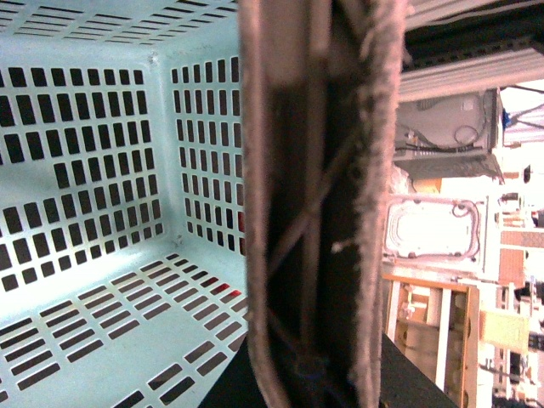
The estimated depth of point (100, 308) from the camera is 29.6 centimetres.
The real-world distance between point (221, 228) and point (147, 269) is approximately 8.7 centimetres.
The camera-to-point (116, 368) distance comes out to 24.3 centimetres.
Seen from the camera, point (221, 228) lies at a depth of 34.5 centimetres.
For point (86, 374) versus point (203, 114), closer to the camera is point (86, 374).
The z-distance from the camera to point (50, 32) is 23.4 centimetres.
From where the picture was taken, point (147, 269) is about 34.7 centimetres away.
